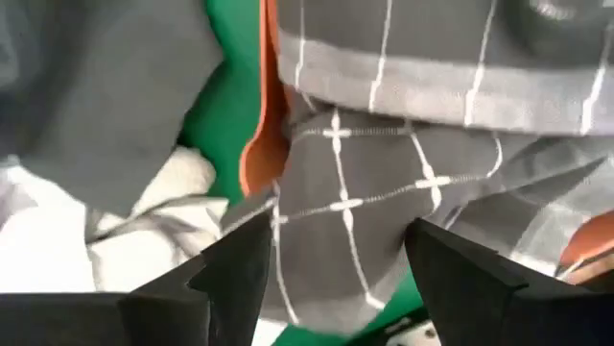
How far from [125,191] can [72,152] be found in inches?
1.79

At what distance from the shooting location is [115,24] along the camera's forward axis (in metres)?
0.23

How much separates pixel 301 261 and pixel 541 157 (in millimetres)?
101

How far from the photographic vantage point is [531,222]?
137mm

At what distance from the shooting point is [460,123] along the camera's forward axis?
11.0cm

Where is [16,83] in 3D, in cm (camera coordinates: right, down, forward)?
(-19.2, -6.0, 20.1)

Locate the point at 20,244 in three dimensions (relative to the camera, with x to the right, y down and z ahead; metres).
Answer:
(-0.222, 0.053, 0.235)

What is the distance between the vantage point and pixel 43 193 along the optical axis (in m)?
0.23

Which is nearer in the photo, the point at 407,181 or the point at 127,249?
the point at 407,181

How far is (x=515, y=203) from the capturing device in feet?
0.45

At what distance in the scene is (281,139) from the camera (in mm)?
167

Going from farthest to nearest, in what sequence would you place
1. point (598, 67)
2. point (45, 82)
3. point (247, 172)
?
point (45, 82) > point (247, 172) > point (598, 67)

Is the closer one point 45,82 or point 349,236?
point 349,236

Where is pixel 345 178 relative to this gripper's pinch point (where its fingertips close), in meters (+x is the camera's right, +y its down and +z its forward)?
(0.002, -0.017, 0.004)

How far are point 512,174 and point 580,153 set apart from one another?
25 mm

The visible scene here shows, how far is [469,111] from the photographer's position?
10.9 centimetres

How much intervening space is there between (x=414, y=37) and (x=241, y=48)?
0.16 meters

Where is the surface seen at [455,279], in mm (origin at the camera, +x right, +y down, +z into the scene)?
(35, 26, 76)

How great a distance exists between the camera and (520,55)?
0.10 metres

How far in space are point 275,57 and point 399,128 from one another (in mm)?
76

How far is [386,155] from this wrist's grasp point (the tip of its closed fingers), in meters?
0.03

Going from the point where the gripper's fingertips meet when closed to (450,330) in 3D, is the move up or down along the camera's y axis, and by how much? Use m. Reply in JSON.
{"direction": "down", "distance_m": 0.021}

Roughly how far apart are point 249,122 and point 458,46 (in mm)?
175

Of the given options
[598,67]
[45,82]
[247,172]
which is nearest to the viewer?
[598,67]

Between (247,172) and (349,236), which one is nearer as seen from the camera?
(349,236)

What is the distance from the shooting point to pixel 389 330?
0.30m

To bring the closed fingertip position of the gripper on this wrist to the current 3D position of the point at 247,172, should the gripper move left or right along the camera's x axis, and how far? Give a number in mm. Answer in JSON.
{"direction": "left", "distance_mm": 40}
